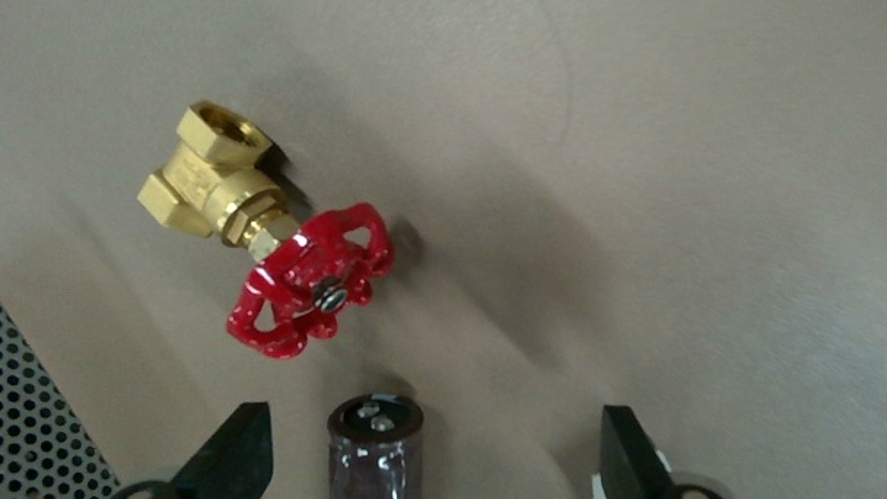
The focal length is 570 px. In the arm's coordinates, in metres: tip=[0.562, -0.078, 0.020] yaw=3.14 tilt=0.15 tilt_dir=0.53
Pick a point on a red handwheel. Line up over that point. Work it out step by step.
Red handwheel: pixel (318, 273)
Going straight down, the gripper lands at: (450, 394)
Error right in the image ≈ -0.025 m
Error up in the image ≈ 0.052 m
Image right, in the arm's axes = (cos(yaw), sin(yaw)) = (cos(3.14), sin(3.14)) = (-1.000, 0.002)
Image up, in the arm's axes = (-sin(yaw), cos(yaw)) = (-0.002, -1.000)
Move = error right * image right + error up * image up = -0.025 * (-1.000, 0.002) + 0.052 * (-0.002, -1.000) = (0.025, -0.052) m
Target = tip + move = (0.562, -0.078) + (0.025, -0.052) = (0.587, -0.130) m
Length of the move = sqrt(0.025^2 + (-0.052)^2) = 0.058 m
Lined up before moving (within 0.02 m)? 0.058 >= 0.02, so no
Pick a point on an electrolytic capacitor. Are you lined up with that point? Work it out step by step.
Electrolytic capacitor: pixel (374, 428)
Going straight down, the gripper lands at: (450, 394)
Error right in the image ≈ -0.021 m
Error up in the image ≈ -0.004 m
Image right, in the arm's axes = (cos(yaw), sin(yaw)) = (cos(3.14), sin(3.14)) = (-1.000, 0.002)
Image up, in the arm's axes = (-sin(yaw), cos(yaw)) = (-0.002, -1.000)
Move = error right * image right + error up * image up = -0.021 * (-1.000, 0.002) + (-0.004) * (-0.002, -1.000) = (0.021, 0.004) m
Target = tip + move = (0.562, -0.078) + (0.021, 0.004) = (0.583, -0.074) m
Length of the move = sqrt(0.021^2 + 0.004^2) = 0.021 m
Lined up (within 0.02 m)? 0.021 >= 0.02, so no
